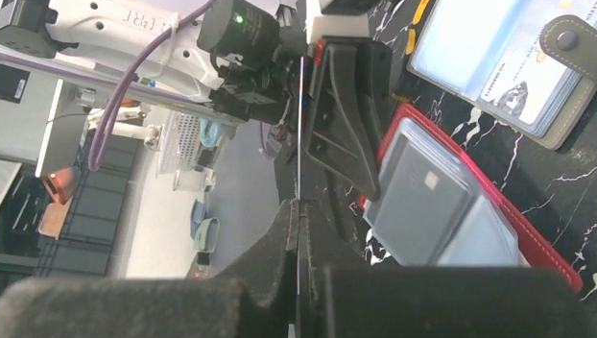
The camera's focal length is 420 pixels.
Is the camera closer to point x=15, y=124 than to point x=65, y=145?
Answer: No
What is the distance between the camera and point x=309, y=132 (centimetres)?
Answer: About 35.6 centimetres
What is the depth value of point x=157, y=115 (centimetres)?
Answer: About 157.0 centimetres
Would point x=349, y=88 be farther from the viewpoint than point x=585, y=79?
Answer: Yes
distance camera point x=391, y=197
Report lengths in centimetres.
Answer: About 30.8 centimetres
